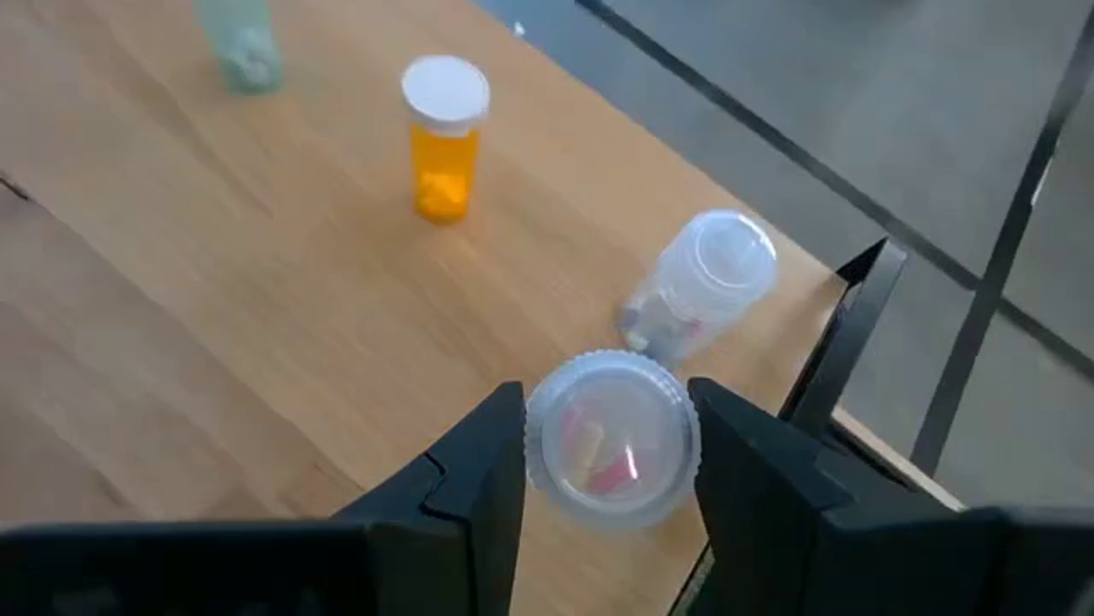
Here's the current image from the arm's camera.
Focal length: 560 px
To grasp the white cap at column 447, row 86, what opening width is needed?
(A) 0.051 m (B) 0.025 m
(B) 0.025 m
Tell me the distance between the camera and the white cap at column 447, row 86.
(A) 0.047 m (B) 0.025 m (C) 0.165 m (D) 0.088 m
(C) 0.165 m
